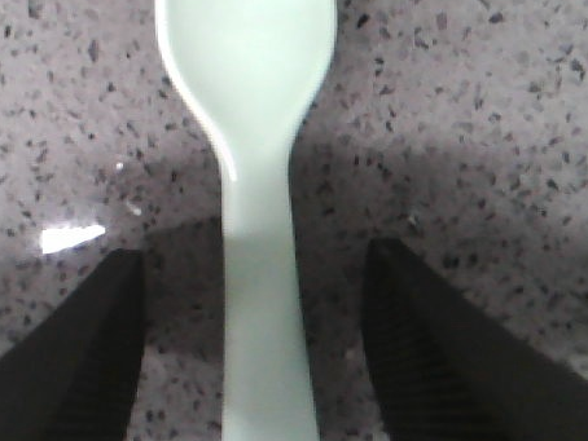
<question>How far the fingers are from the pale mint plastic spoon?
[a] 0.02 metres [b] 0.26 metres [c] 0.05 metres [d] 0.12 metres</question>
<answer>[c] 0.05 metres</answer>
